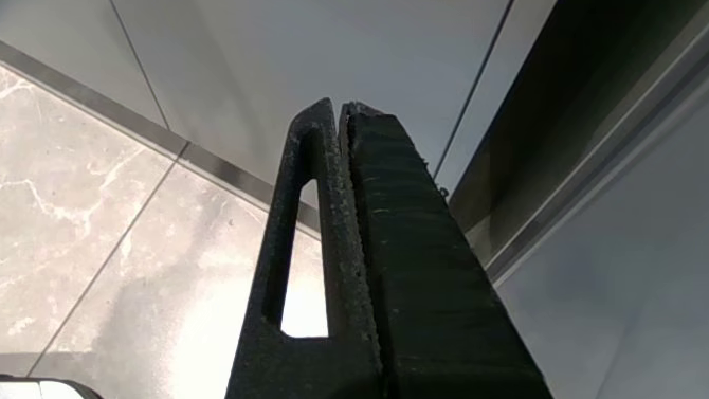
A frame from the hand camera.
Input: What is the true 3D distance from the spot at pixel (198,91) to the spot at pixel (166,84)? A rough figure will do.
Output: 5 centimetres
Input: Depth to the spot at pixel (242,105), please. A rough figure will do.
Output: 64 centimetres
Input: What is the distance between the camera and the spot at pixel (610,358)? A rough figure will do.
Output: 57 centimetres
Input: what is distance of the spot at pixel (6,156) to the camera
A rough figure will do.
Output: 89 centimetres
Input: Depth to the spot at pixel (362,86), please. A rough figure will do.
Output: 50 centimetres
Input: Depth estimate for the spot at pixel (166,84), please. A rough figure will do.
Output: 68 centimetres
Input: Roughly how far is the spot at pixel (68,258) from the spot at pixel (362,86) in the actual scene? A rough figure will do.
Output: 54 centimetres
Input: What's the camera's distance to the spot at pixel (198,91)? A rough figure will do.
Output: 66 centimetres
